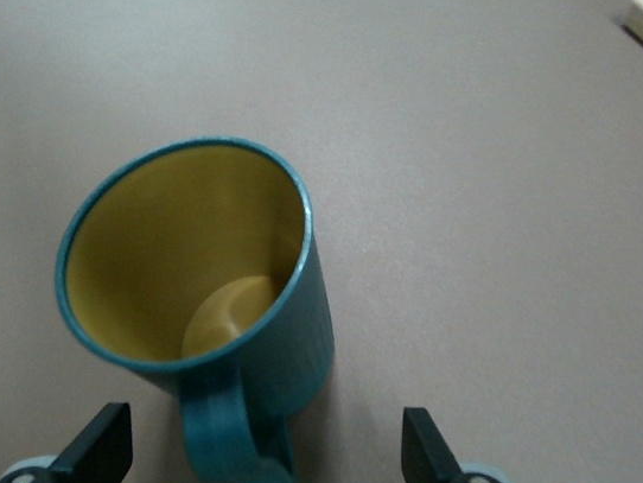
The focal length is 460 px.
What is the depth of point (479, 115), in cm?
27.3
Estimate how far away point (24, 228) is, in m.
0.286
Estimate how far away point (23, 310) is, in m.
0.254
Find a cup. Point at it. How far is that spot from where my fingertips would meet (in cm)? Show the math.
Where the fingertips would meet: at (267, 431), depth ≈ 16.4 cm
Cup: at (191, 285), depth ≈ 21.0 cm
Ahead = object depth - fingertip depth = 21.0 - 16.4 = 4.6 cm
Right of the fingertips ≈ -3.8 cm
Down from the fingertips ≈ -5.0 cm
Distance = sqrt(ahead^2 + right^2 + down^2) = sqrt(4.6^2 + (-3.8)^2 + (-5.0)^2) = 7.8 cm
